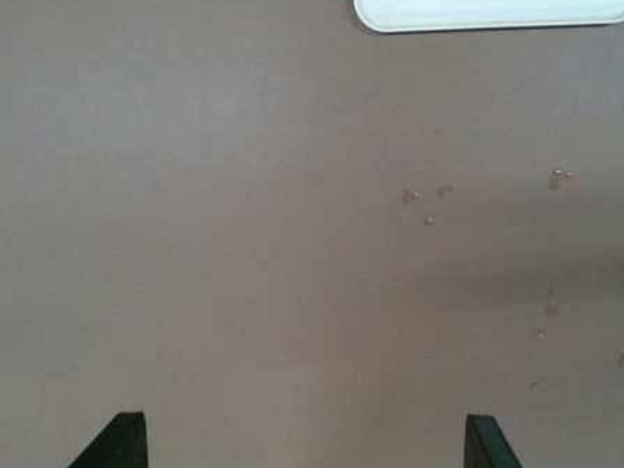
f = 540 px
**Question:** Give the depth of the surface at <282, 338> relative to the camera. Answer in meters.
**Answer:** Roughly 0.651 m.

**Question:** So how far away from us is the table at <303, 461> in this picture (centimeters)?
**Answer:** Roughly 67.7 cm.

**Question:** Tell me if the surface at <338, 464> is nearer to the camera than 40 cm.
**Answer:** No.

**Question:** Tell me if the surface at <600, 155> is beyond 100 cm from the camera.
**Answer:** No.

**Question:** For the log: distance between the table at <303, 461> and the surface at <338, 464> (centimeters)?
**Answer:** Roughly 4.4 cm.

